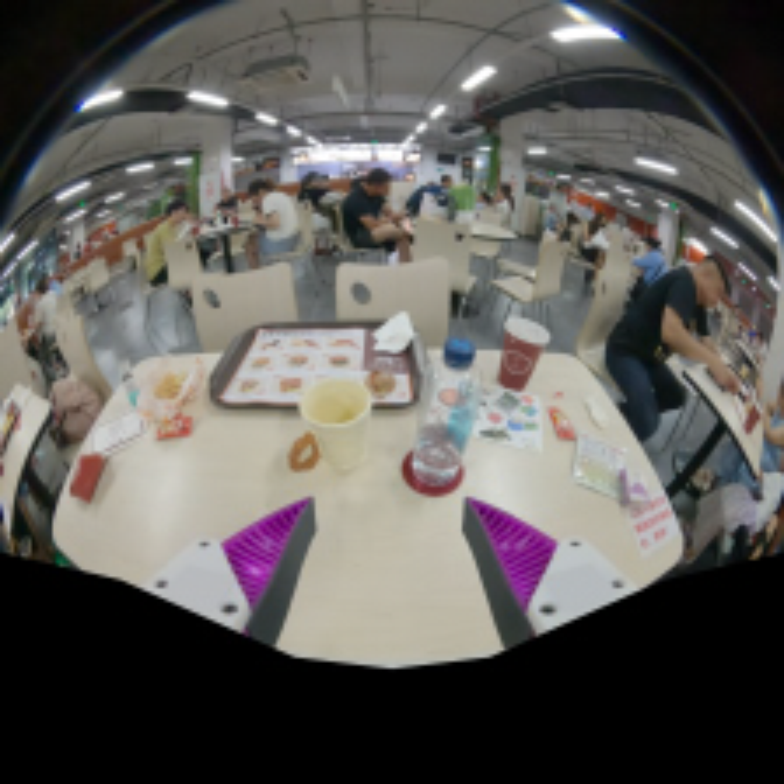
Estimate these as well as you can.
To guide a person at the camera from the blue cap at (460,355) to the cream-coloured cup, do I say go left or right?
left

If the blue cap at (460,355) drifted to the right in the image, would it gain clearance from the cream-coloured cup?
yes

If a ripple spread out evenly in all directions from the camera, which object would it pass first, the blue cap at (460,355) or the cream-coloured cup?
the blue cap

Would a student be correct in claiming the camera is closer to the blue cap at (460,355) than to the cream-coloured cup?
yes

